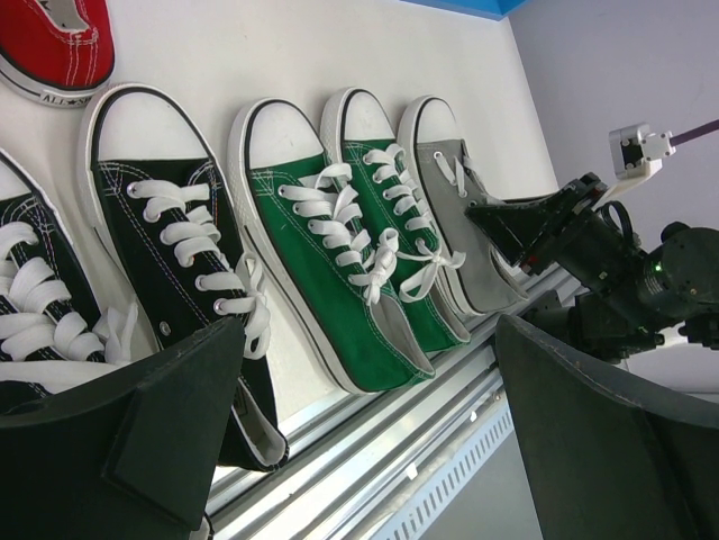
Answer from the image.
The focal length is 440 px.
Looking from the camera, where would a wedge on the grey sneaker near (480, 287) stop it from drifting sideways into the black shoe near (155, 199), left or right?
left
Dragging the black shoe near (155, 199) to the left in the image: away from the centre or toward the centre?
away from the centre
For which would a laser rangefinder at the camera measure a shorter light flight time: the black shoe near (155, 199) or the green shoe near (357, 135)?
the black shoe
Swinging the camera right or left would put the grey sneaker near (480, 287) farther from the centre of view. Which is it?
left
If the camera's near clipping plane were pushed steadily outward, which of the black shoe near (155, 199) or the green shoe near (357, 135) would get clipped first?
the black shoe
